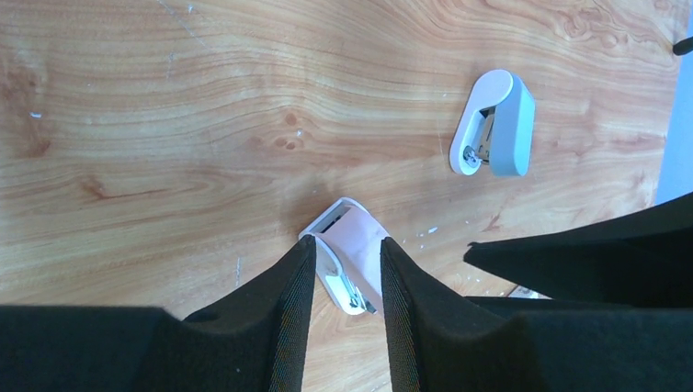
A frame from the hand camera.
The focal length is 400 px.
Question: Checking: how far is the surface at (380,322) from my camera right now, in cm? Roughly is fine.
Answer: 24 cm

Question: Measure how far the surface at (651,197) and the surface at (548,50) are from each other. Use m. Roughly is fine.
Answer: 0.46 m

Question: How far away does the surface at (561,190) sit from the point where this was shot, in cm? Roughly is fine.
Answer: 38 cm

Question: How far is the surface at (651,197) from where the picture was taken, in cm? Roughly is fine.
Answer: 62 cm

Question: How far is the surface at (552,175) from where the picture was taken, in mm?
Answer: 357 mm

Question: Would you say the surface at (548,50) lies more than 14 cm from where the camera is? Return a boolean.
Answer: true

